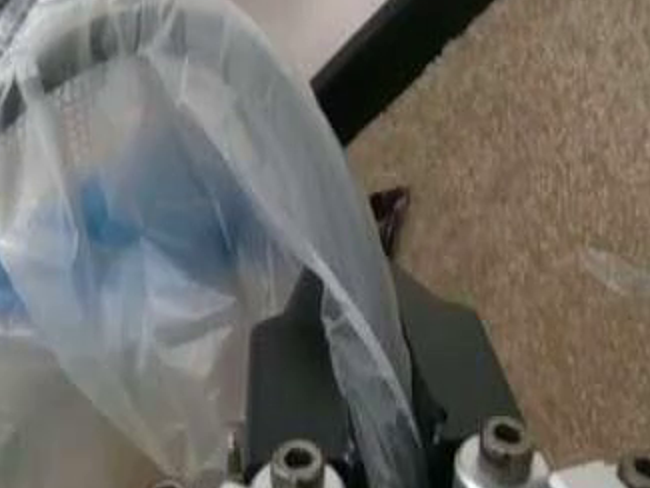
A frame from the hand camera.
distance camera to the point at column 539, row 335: 354 mm
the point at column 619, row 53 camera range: 374 mm
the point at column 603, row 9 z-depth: 387 mm
